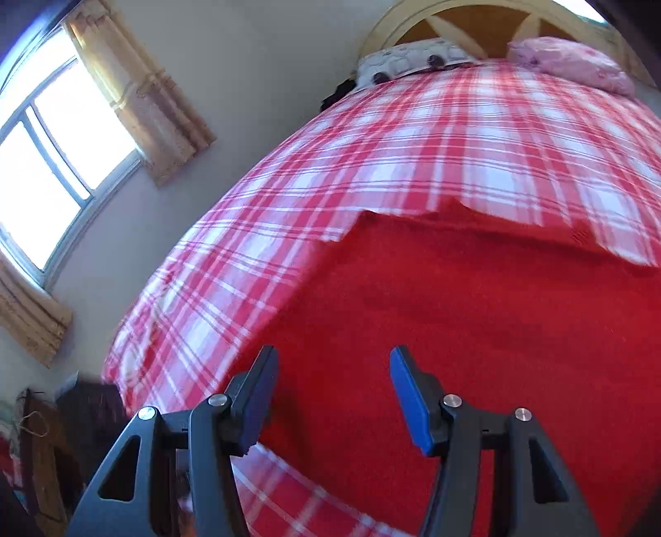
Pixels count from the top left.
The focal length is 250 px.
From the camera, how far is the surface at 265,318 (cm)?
27.9 cm
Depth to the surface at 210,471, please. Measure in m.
0.045 m
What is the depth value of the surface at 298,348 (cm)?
20.6 cm
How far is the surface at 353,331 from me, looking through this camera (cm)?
19.6 cm
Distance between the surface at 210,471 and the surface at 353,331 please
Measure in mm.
159 mm
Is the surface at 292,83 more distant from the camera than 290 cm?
No
